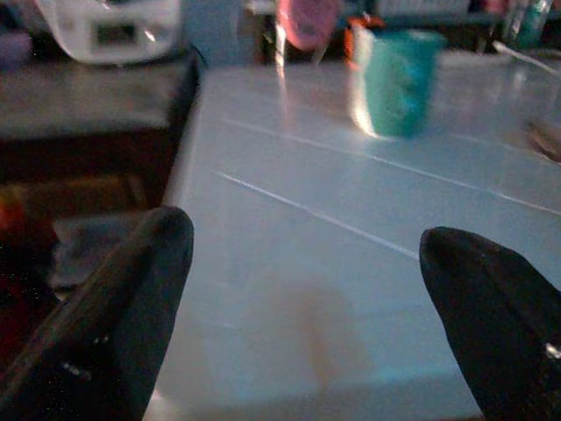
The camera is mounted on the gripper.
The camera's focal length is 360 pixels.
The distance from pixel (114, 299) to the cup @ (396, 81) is 31.4 centimetres.
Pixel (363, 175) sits 29.8 centimetres from the camera.
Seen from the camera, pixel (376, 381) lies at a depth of 14.1 centimetres.
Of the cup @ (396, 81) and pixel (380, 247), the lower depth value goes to pixel (380, 247).
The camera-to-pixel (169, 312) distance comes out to 8.2 centimetres.
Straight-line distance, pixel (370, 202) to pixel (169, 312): 20.2 centimetres.
